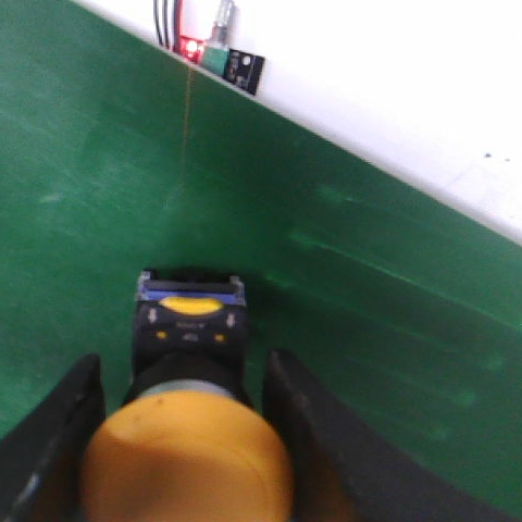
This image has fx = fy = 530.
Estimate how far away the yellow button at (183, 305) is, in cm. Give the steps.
Actual size: about 1.4 cm
Endpoints: (160, 304), (221, 308)
Apparent size = sqrt((221 - 160)^2 + (308 - 304)^2) = 61 px
Distance = focal length * actual size / apparent size = 530 * 1.4 / 61 = 12.2 cm
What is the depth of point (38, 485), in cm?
6.8
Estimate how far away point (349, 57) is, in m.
0.207
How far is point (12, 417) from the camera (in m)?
0.176
